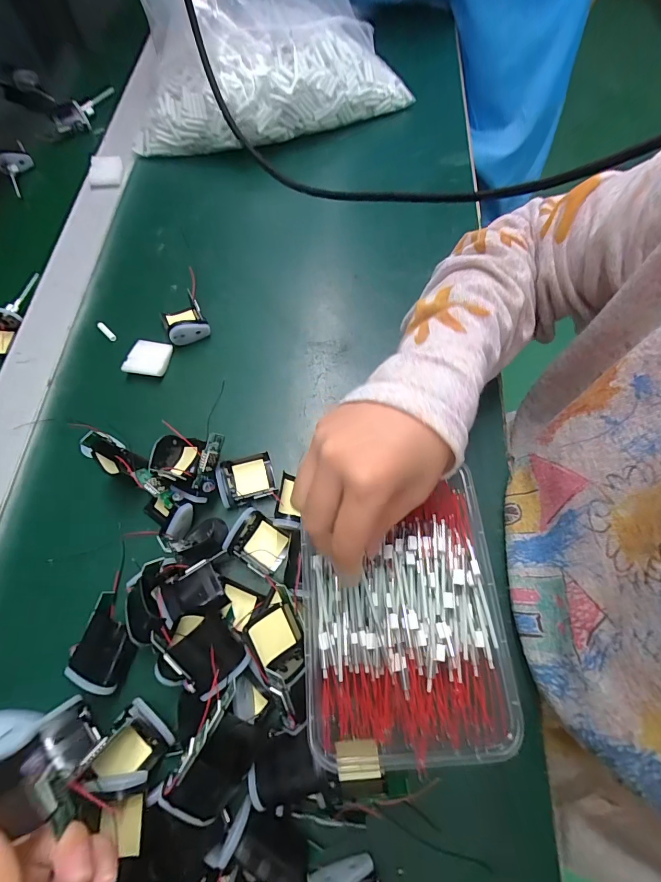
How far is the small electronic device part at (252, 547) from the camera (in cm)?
28.6
